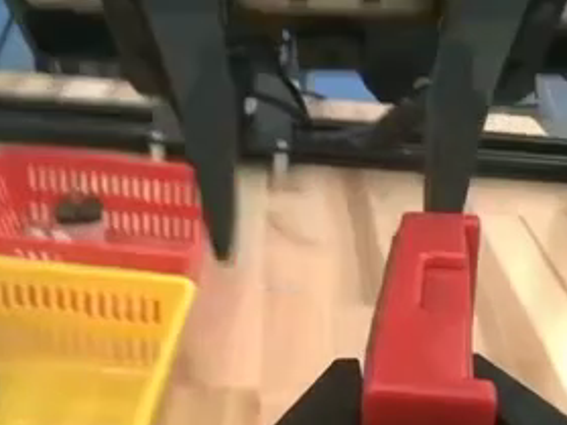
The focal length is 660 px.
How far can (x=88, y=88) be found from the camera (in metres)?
0.727

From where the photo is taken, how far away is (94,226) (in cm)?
43.8

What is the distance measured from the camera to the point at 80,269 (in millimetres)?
340

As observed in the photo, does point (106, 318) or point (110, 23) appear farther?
point (106, 318)

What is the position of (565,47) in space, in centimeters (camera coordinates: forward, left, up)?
(19.2, -8.4, 4.9)

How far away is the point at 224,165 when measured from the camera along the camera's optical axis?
0.492ft

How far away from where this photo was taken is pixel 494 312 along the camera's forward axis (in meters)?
0.428

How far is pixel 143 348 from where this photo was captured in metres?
0.351

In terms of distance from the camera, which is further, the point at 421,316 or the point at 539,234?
the point at 539,234

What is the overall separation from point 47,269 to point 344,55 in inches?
8.25

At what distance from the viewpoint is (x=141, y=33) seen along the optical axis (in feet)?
0.573

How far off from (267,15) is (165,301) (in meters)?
0.190

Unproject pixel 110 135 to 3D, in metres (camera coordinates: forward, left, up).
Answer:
(0.619, 0.153, 0.068)

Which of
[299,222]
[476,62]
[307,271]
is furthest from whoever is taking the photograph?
[299,222]

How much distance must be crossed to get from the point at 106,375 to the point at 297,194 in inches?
10.20

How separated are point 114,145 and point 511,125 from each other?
42.5cm

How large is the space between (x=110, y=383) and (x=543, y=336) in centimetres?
26.5

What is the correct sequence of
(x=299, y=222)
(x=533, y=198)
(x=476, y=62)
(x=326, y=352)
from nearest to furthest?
(x=476, y=62) < (x=326, y=352) < (x=299, y=222) < (x=533, y=198)

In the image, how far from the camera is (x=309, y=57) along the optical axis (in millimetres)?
199

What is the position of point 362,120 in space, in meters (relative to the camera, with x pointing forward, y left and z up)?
(0.679, -0.083, 0.093)

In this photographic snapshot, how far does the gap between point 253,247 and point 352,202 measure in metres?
0.116

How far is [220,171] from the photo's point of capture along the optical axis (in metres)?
0.150
